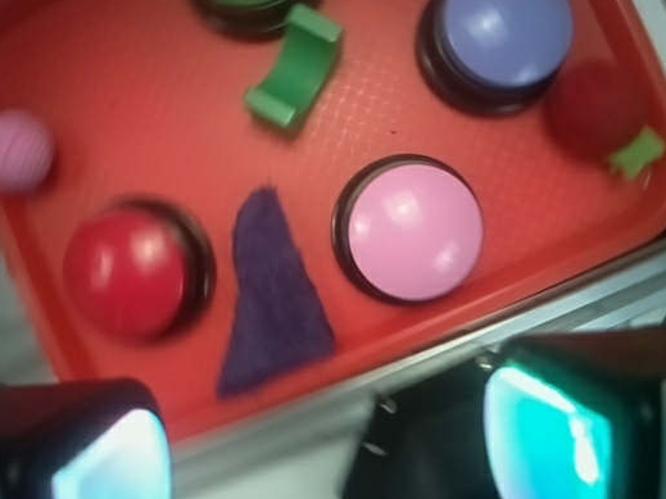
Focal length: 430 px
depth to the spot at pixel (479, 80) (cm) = 22.3
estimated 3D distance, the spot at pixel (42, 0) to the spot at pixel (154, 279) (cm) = 19.9
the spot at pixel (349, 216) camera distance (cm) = 22.6
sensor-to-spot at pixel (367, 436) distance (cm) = 24.4
